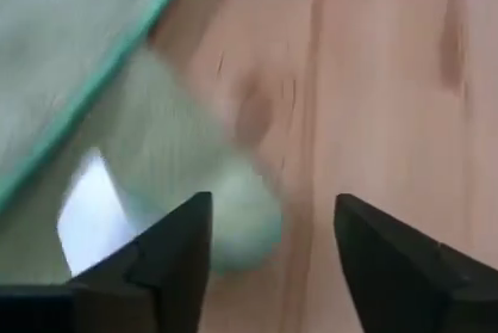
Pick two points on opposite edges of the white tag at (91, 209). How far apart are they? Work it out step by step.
True size ≈ 2.5 cm
Edges: (57, 226), (118, 197)
Size in pixels = sqrt((118 - 57)^2 + (226 - 197)^2) = 68 px
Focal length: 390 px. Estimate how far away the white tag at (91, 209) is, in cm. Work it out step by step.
Depth = focal length * true size / size in pixels = 390 * 2.5 / 68 = 14.3 cm
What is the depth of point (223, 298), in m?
0.151
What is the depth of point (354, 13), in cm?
19.3
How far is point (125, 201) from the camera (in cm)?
15.3
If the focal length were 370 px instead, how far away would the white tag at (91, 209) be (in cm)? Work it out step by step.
Depth = focal length * true size / size in pixels = 370 * 2.5 / 68 = 13.6 cm
